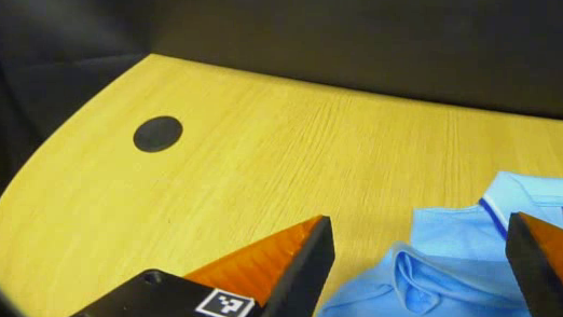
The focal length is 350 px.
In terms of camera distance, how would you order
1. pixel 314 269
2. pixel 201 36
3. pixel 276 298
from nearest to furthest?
pixel 276 298 < pixel 314 269 < pixel 201 36

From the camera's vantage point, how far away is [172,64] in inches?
16.11

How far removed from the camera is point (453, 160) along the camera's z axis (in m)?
0.262

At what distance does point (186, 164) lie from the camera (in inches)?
12.00

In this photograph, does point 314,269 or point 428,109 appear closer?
point 314,269

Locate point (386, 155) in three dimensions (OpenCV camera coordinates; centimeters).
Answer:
(8.7, -0.2, 27.9)

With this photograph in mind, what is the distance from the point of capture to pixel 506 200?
216 millimetres

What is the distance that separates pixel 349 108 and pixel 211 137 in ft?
0.447

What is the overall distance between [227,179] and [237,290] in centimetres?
18.6

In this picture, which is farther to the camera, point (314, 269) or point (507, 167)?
point (507, 167)

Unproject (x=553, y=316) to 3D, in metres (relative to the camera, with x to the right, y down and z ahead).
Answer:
(0.070, 0.061, 0.071)

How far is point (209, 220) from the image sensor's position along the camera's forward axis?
0.262m

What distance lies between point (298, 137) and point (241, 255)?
0.627 feet

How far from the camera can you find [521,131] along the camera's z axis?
265 millimetres

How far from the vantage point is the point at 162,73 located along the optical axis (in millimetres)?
399

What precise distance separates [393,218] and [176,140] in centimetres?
21.0

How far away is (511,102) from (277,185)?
237 mm

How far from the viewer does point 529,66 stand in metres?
0.235

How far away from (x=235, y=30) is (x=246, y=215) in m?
0.203

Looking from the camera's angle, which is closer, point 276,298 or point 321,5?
point 276,298

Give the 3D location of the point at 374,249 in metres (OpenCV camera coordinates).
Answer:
(0.058, 0.073, 0.227)

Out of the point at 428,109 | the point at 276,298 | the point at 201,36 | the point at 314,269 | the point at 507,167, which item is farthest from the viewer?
the point at 201,36

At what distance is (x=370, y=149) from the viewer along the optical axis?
28.7 cm
